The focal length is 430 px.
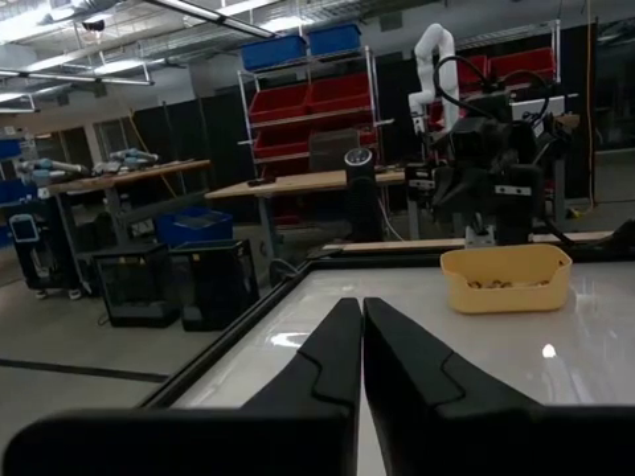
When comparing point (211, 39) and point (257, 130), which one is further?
point (211, 39)

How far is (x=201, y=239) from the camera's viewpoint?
3.459m

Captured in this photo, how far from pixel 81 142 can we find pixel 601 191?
5.546 meters

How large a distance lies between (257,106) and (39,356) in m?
2.694

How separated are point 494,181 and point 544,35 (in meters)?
3.869

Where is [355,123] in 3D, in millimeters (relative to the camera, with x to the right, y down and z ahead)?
(342, -1036, 3888)

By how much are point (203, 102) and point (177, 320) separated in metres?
2.553

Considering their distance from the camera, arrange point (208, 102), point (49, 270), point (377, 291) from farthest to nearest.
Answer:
point (208, 102), point (49, 270), point (377, 291)

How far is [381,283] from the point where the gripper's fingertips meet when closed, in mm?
608

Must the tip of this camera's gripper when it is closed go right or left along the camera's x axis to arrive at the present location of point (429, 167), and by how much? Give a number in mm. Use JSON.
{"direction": "right", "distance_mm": 147}

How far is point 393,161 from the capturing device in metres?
3.746

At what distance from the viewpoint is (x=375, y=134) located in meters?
3.686

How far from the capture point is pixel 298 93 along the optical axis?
395.3 centimetres

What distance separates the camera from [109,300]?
3043 millimetres

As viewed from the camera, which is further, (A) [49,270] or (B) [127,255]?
(A) [49,270]

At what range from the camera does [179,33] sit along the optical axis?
465.8cm

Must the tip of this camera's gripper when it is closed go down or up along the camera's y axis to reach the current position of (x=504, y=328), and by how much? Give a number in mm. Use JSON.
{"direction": "down", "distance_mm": 88}

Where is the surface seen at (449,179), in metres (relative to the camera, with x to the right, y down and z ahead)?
(0.174, -0.078, 0.566)

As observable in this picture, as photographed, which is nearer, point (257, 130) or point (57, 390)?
point (57, 390)

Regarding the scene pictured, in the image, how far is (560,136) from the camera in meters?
0.778

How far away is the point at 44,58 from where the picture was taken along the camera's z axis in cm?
478.4

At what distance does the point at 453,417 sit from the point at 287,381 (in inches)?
0.94

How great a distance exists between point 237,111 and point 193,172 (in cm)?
77.3

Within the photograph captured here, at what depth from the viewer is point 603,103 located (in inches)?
166.87

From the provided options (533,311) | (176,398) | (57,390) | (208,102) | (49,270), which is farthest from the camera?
(208,102)

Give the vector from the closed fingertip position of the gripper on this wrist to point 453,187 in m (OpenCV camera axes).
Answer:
(0.168, -0.087, 0.455)

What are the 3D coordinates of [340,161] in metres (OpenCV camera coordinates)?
(0.202, -0.663, 3.749)
